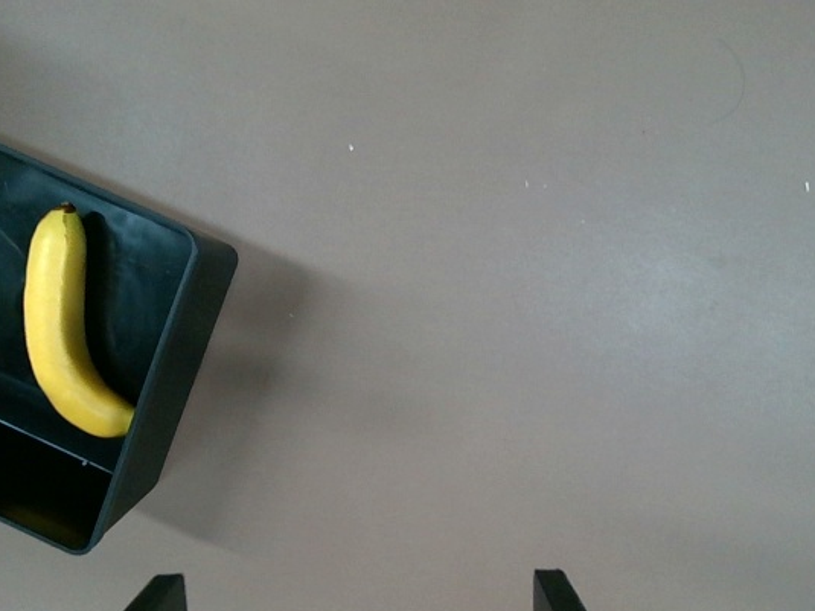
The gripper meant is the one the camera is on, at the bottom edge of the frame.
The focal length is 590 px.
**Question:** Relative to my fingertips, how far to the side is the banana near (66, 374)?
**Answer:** left 24.3 cm

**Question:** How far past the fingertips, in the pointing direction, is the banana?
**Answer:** 29.4 cm

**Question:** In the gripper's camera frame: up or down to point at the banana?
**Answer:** up

